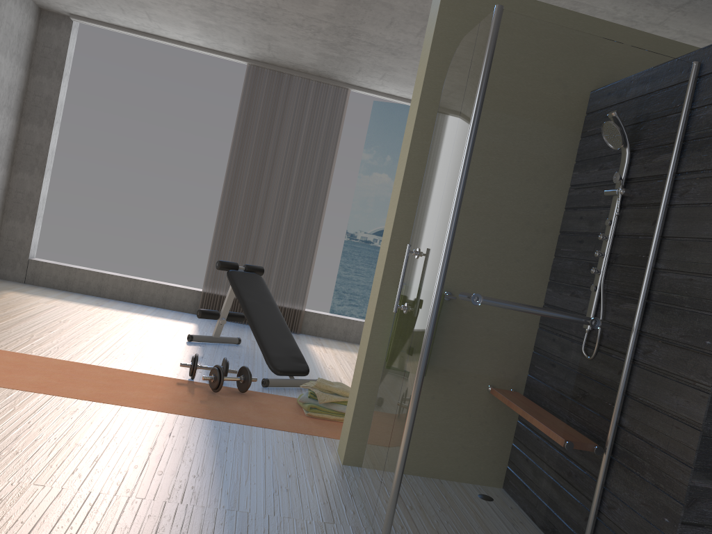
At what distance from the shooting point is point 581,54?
2295mm

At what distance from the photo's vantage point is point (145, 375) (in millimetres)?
3982

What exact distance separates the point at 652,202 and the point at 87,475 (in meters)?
2.46

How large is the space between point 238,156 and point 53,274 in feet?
7.46

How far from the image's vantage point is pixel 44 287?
6.40 m

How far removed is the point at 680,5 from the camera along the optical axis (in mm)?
3392

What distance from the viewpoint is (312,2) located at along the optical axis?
14.7 feet

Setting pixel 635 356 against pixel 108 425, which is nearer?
pixel 635 356

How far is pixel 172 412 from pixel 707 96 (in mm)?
2942

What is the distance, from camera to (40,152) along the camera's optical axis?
248 inches

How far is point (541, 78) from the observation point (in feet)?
7.48

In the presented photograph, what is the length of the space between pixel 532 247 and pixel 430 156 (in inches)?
27.0

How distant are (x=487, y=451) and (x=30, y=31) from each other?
6.07 metres

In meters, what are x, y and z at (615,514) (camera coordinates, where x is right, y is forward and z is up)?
(0.99, 2.35, -0.95)

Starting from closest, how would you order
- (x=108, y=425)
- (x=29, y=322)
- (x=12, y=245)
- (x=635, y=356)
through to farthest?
(x=635, y=356)
(x=108, y=425)
(x=29, y=322)
(x=12, y=245)

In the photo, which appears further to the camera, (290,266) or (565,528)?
(290,266)

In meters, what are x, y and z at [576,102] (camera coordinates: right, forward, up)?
(0.82, 2.30, 0.61)

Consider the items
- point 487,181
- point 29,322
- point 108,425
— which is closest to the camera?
point 487,181

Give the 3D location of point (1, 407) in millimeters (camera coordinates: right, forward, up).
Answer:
(-1703, 2958, -675)

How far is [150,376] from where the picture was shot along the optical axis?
3991 mm

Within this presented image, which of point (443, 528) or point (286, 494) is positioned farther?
point (286, 494)

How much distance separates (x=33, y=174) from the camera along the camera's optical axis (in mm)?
6312

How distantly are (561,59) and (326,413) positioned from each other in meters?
2.47
